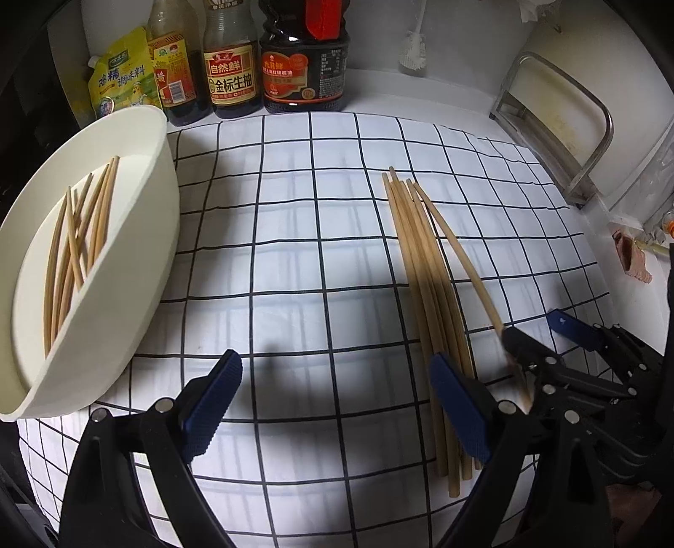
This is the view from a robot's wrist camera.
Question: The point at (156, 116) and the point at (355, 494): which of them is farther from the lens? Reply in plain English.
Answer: Ranking the point at (156, 116) and the point at (355, 494) by depth, the farther comes out as the point at (156, 116).

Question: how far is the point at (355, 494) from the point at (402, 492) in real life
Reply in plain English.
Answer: The straight-line distance between the point at (402, 492) and the point at (355, 494) is 28mm.

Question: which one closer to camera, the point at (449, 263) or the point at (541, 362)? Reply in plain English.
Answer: The nearer to the camera, of the point at (449, 263) and the point at (541, 362), is the point at (541, 362).

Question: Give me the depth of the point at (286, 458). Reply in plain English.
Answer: In this image, the depth of the point at (286, 458) is roughly 118mm.

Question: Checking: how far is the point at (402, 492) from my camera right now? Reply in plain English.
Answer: The range from the camera to the point at (402, 492) is 111mm.

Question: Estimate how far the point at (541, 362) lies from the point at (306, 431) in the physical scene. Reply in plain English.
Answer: The estimated distance from the point at (541, 362) to the point at (306, 431) is 141mm.

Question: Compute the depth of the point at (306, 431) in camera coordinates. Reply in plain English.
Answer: The point at (306, 431) lies at roughly 126mm from the camera.

